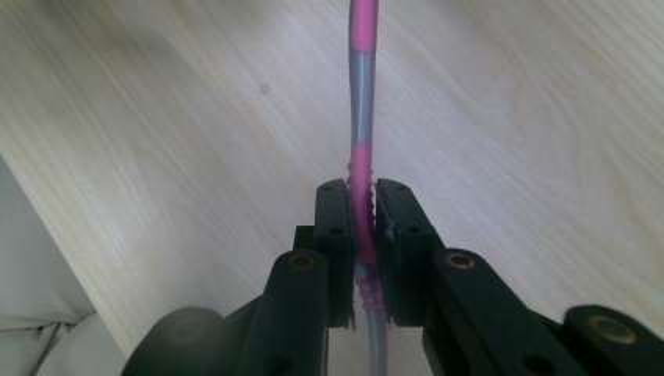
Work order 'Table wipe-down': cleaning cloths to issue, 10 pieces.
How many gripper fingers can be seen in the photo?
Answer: Two fingers
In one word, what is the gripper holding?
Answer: Toothbrush
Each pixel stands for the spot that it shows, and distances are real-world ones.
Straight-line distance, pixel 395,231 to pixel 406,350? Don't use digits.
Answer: Twelve centimetres
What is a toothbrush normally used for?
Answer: It is used for cleaning teeth.
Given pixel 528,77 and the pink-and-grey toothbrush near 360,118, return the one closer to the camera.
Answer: The pink-and-grey toothbrush near 360,118
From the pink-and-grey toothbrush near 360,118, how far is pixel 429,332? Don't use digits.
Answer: Five centimetres
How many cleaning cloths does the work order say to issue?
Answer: The work order says to issue 10 pieces.
